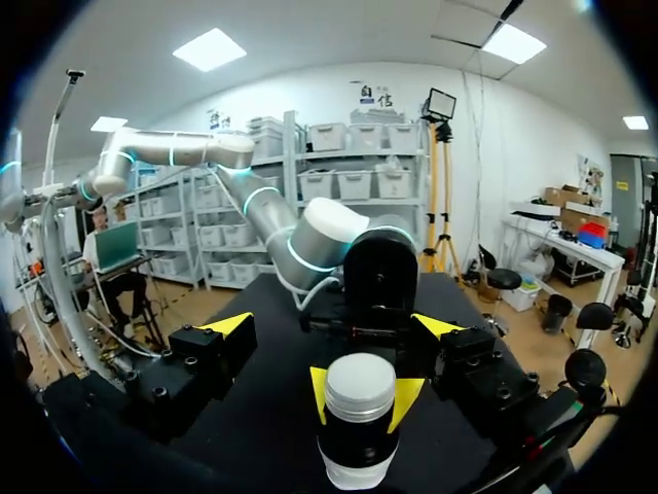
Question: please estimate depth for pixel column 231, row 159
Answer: Pixel column 231, row 159 sits about 498 mm away.

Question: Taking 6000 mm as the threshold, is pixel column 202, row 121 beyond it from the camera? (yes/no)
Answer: No

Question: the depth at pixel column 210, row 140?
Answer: The camera is 460 mm from pixel column 210, row 140.

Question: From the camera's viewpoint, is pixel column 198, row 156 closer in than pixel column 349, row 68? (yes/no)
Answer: Yes

